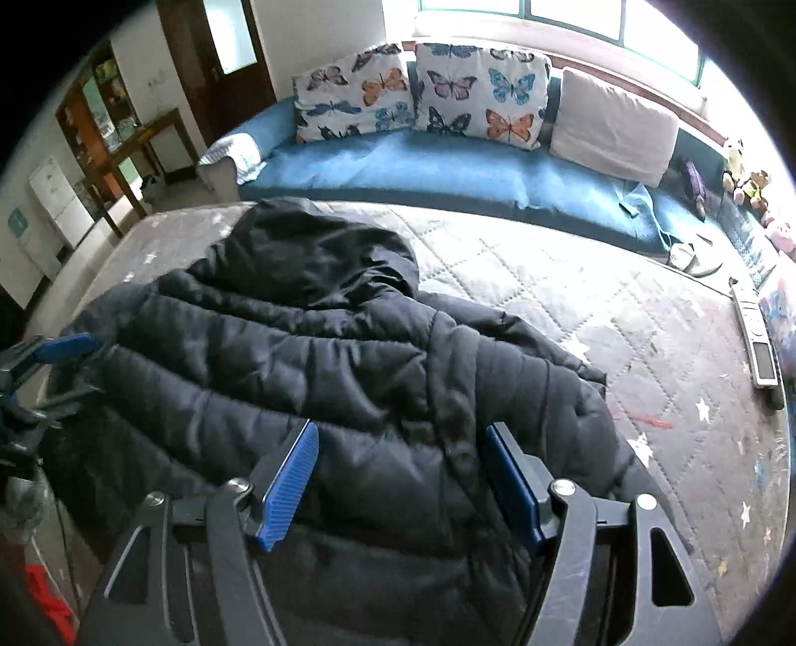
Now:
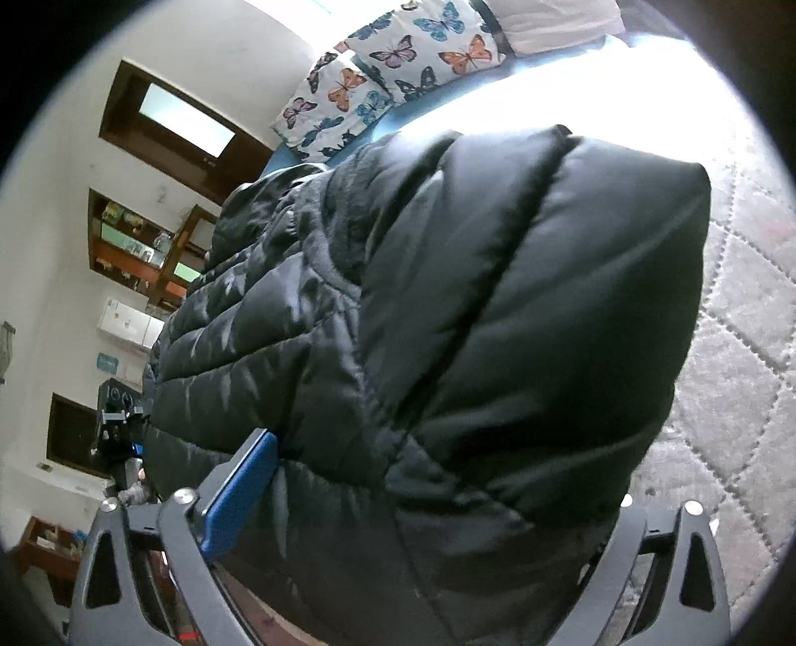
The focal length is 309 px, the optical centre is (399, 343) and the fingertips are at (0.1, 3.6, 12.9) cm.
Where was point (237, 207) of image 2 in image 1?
[288, 232]
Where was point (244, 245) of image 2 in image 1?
[286, 300]
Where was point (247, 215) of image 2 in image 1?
[303, 259]
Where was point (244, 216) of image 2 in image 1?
[297, 255]
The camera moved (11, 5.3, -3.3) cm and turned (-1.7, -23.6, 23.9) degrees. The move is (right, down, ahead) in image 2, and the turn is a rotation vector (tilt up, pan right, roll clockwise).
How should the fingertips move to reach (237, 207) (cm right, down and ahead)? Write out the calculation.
In image 1: (288, 232)
Lens distortion: too large to triangulate
Depth by eye ≈ 21.0 cm
Right of the camera ≈ -13.3 cm
Down from the camera ≈ -11.2 cm
From the fingertips = (right, down, depth) - fingertips = (-13.3, -11.2, 21.0) - (0.1, 3.6, 12.9) = (-13.4, -14.8, 8.1) cm
Between the fingers? no
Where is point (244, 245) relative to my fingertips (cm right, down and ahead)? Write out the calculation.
In image 1: (286, 300)
Lens distortion: too large to triangulate
Depth by eye ≈ 19.9 cm
Right of the camera ≈ -11.4 cm
Down from the camera ≈ -7.3 cm
From the fingertips = (right, down, depth) - fingertips = (-11.4, -7.3, 19.9) - (0.1, 3.6, 12.9) = (-11.5, -10.9, 7.0) cm
Between the fingers? no
